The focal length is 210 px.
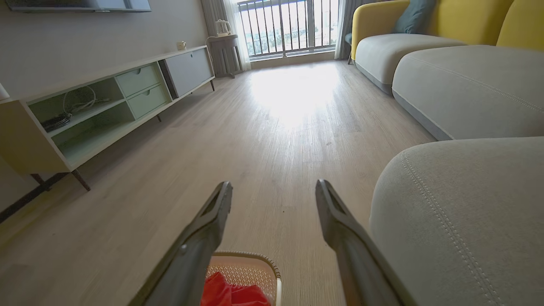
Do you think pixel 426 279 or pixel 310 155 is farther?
pixel 310 155

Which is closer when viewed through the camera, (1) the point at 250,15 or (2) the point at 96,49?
(2) the point at 96,49

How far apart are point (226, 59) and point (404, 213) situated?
10.387ft

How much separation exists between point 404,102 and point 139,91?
1716 mm

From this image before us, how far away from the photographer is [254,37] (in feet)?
10.662

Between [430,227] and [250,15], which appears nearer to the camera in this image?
[430,227]

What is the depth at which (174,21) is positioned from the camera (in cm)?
224.3

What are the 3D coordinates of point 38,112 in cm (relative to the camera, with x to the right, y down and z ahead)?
(-120.5, -20.3, 103.1)

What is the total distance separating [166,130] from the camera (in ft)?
5.470

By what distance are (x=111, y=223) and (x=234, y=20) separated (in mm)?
2925

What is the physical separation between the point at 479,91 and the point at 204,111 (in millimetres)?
1829

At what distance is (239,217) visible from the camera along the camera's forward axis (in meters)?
0.791

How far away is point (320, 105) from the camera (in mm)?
1616

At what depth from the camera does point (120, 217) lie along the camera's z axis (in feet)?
2.913

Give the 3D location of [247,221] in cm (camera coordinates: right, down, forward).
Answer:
(-8.5, 25.5, 76.6)

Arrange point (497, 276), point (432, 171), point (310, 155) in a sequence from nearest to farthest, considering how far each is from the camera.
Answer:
point (497, 276), point (432, 171), point (310, 155)

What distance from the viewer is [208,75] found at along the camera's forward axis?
2.342 meters

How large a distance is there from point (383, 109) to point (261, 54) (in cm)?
255.2

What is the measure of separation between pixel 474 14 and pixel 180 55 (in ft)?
7.125

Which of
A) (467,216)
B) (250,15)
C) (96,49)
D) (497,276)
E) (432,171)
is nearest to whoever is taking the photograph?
(497,276)

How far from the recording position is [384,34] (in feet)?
6.621

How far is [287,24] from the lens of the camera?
124.46 inches

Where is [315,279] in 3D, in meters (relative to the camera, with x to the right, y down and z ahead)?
(0.120, 0.344, 0.563)
